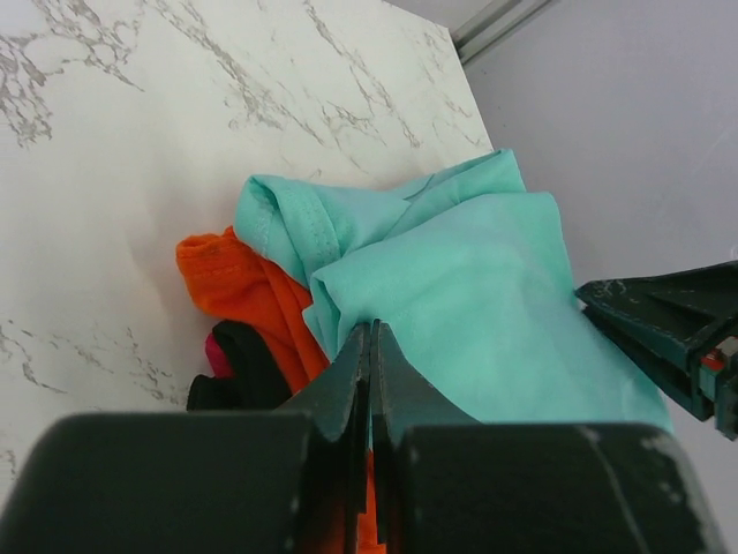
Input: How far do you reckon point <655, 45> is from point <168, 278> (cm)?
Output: 42.9 cm
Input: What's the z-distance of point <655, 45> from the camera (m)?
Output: 0.382 m
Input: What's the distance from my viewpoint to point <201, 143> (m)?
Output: 0.209 m
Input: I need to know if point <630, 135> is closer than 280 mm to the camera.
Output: no
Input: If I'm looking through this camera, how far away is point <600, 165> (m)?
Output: 0.426 m
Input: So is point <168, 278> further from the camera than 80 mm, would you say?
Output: yes
